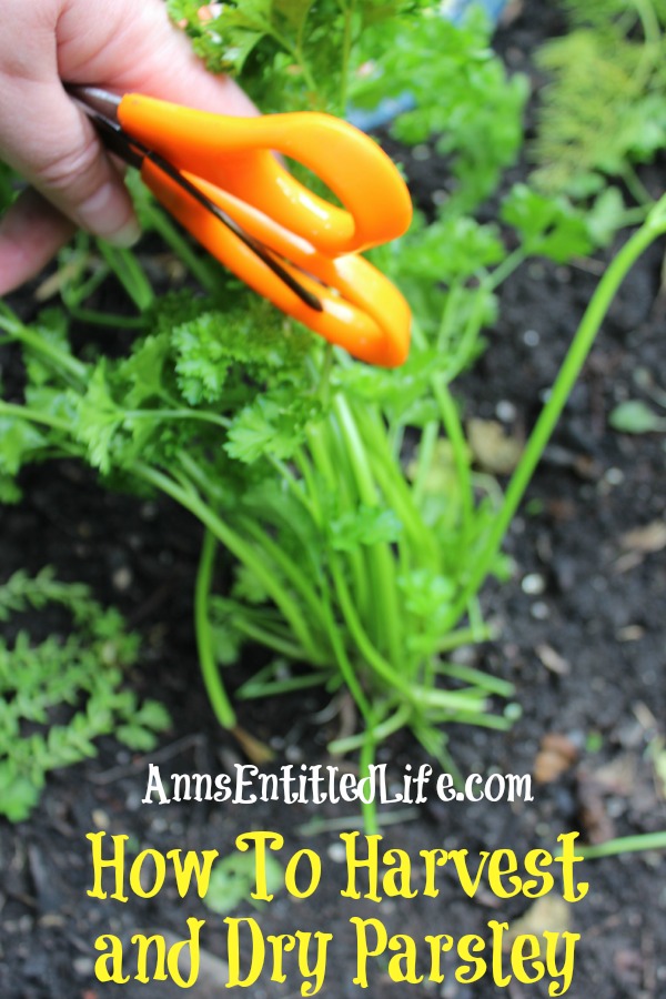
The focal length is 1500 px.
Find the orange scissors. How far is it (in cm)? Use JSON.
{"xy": [274, 210], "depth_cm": 44.8}
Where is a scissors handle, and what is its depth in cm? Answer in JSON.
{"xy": [269, 180], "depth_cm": 44.4}
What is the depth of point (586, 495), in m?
0.645
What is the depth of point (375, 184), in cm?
42.1
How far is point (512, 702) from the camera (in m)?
0.607
